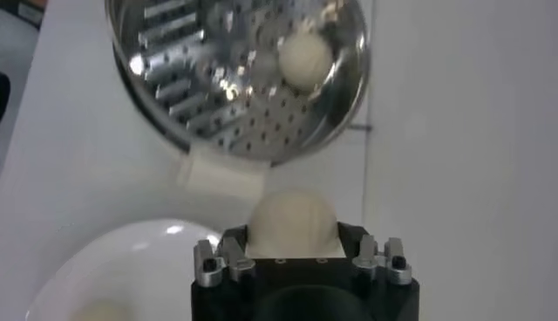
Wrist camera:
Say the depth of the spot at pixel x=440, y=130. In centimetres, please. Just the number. 47.4
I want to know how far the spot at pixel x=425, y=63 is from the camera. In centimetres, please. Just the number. 53.4
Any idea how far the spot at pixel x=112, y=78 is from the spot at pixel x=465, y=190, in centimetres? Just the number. 55.4
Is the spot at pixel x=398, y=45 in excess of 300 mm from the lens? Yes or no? yes
